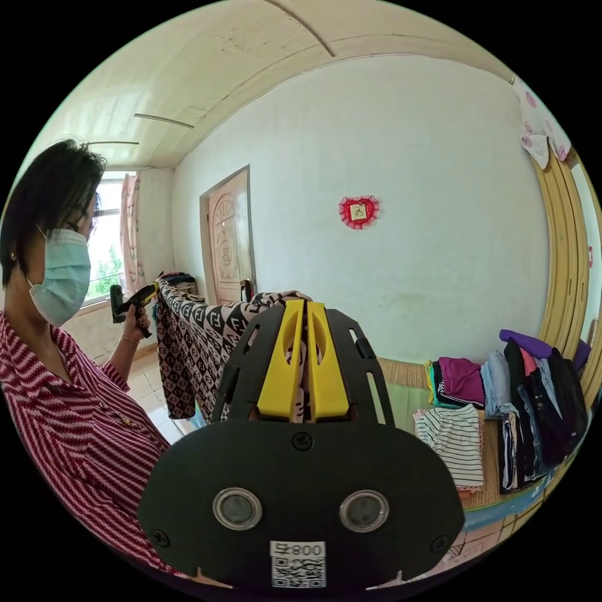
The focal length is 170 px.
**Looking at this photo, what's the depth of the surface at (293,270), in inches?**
59.7 in

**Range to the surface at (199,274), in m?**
2.280 m

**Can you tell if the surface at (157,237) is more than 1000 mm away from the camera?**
Yep

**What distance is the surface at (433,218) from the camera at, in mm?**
896 mm

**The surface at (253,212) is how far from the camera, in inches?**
61.5 in

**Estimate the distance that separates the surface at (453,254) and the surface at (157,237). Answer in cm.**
382.2 cm

